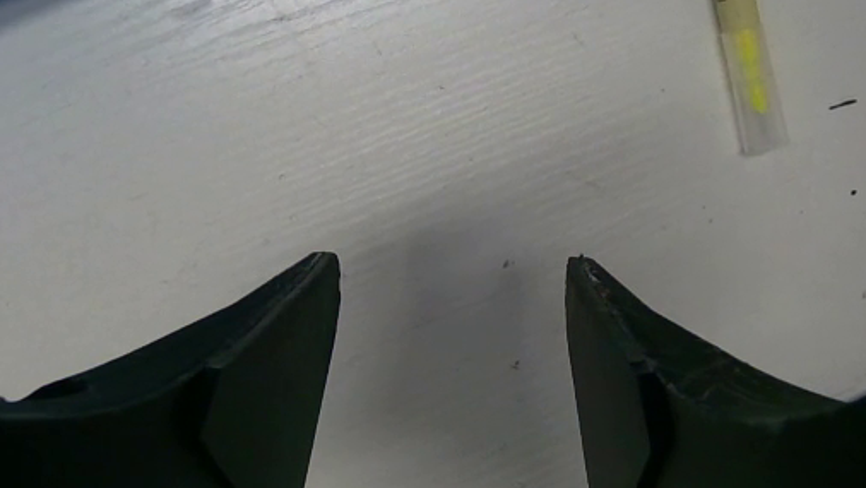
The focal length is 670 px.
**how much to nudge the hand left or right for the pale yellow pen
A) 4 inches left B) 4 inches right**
B)

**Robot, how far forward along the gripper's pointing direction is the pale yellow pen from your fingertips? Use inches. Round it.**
3 inches

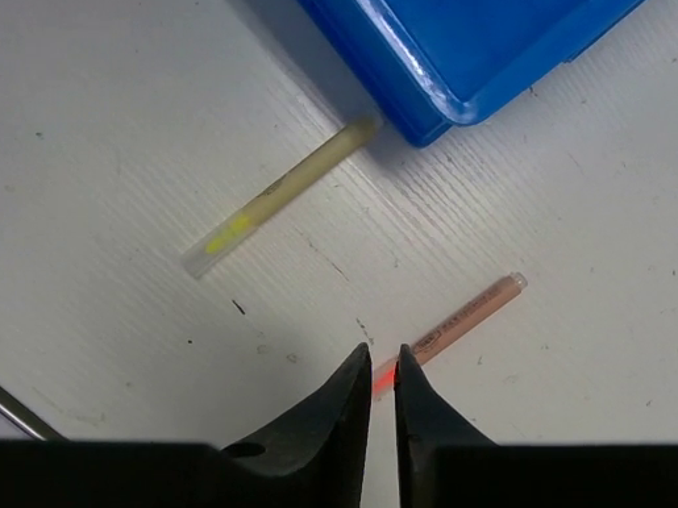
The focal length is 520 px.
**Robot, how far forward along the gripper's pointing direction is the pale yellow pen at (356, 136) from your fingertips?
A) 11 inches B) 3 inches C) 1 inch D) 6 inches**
D)

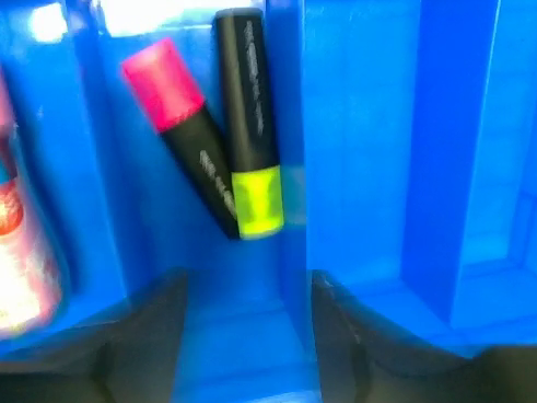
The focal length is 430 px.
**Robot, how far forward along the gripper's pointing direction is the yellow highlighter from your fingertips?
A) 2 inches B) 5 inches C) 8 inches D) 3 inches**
D)

